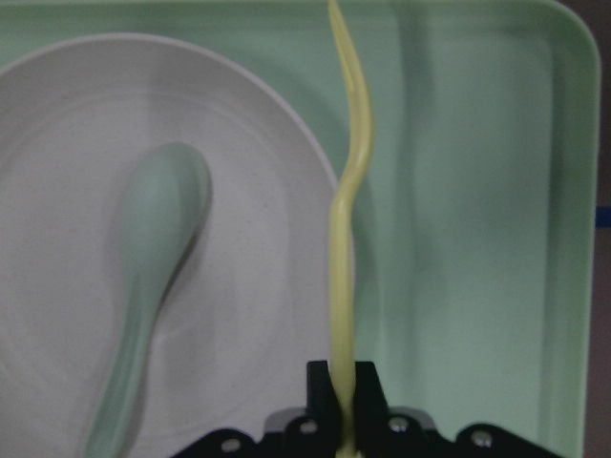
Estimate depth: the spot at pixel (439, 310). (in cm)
around 20.9 cm
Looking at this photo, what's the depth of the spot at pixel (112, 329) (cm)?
around 21.1 cm
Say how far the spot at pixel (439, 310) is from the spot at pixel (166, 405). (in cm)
around 13.7 cm
